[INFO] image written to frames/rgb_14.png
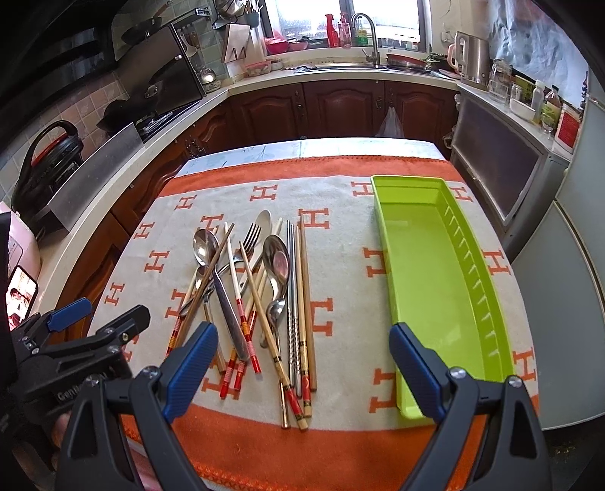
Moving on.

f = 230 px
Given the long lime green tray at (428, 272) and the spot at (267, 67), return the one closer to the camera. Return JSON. {"estimate": "long lime green tray at (428, 272)"}
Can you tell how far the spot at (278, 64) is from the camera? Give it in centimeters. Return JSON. {"estimate_cm": 101.9}
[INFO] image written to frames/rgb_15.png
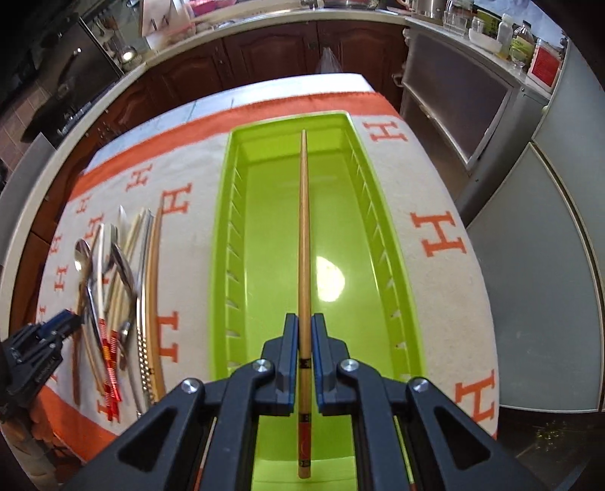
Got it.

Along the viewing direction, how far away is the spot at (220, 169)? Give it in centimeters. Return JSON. {"estimate_cm": 24.1}
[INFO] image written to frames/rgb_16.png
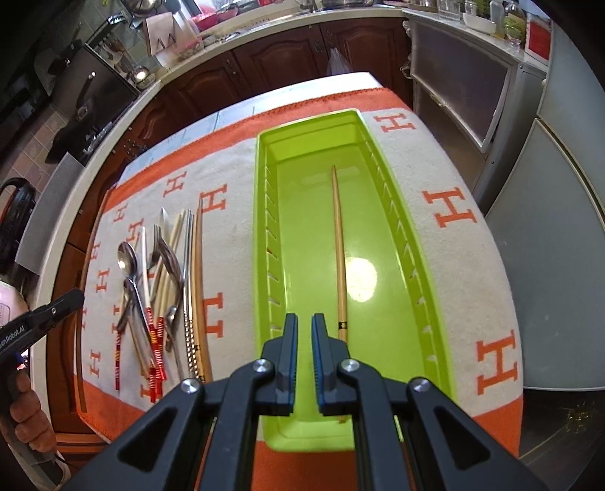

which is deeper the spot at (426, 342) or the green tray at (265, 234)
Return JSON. {"estimate": "green tray at (265, 234)"}
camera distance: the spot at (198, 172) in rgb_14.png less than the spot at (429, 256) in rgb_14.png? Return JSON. {"estimate": false}
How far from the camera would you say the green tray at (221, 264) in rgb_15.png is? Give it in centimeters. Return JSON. {"estimate_cm": 14.9}
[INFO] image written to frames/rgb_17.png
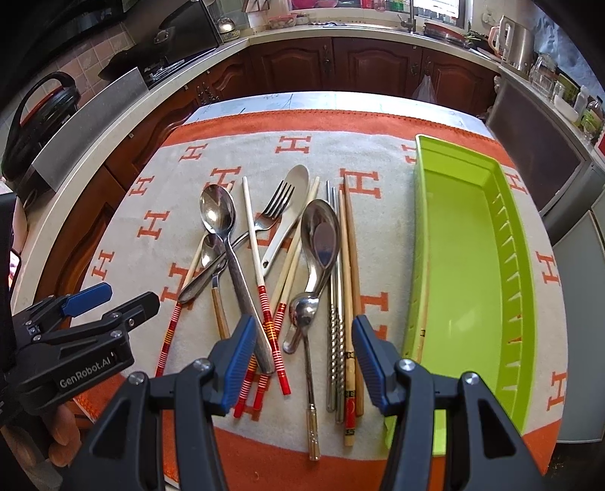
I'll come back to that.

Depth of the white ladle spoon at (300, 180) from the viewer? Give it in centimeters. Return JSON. {"estimate_cm": 22.2}
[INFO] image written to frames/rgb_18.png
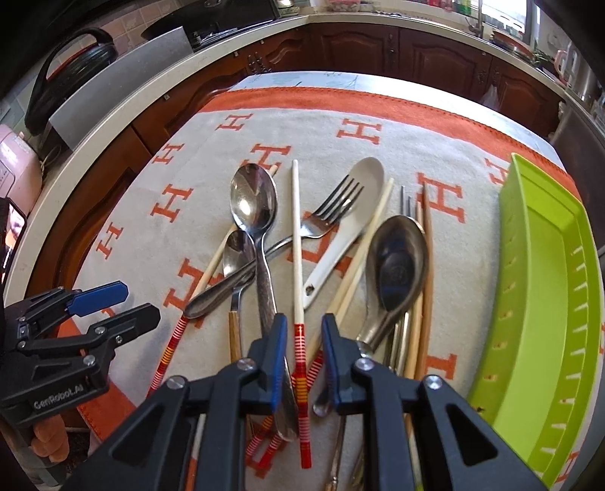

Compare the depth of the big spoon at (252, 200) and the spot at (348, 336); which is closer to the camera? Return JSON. {"estimate": "spot at (348, 336)"}
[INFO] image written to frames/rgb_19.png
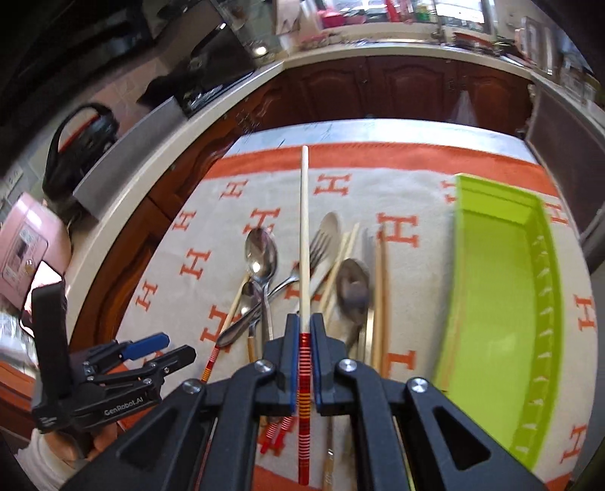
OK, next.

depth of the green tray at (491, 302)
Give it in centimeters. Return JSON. {"estimate_cm": 16.2}
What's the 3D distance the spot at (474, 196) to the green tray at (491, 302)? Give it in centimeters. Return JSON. {"estimate_cm": 11.8}
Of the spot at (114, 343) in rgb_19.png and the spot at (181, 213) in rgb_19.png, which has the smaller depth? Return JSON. {"estimate": "spot at (114, 343) in rgb_19.png"}
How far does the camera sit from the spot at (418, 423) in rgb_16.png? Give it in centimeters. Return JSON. {"estimate_cm": 5.0}
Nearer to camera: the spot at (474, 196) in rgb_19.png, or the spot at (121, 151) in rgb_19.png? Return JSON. {"estimate": "spot at (474, 196) in rgb_19.png"}
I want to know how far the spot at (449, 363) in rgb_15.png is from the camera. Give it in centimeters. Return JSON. {"estimate_cm": 13.6}
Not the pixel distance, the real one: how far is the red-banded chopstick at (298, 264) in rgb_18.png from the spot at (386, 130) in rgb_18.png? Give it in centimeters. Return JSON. {"estimate_cm": 18.8}
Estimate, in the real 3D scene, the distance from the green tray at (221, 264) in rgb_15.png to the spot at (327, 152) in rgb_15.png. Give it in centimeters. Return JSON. {"estimate_cm": 16.3}
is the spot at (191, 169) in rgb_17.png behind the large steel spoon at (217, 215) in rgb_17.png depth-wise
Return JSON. {"estimate": true}
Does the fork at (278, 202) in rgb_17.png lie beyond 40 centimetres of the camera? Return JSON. {"estimate": false}
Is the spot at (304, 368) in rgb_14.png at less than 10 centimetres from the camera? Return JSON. {"estimate": false}
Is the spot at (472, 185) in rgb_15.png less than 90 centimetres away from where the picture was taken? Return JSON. {"estimate": true}
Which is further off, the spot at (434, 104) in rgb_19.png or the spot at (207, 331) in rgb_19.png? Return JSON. {"estimate": "spot at (434, 104) in rgb_19.png"}
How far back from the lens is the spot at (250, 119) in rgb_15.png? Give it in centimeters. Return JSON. {"estimate_cm": 28.0}
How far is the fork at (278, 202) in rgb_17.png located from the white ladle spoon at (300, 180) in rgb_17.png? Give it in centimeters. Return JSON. {"estimate_cm": 3.3}
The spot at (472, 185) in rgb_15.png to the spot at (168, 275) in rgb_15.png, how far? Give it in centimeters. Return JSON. {"estimate_cm": 72.5}
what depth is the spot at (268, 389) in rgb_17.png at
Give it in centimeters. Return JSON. {"estimate_cm": 16.1}
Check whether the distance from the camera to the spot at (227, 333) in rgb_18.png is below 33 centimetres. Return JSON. {"estimate": true}
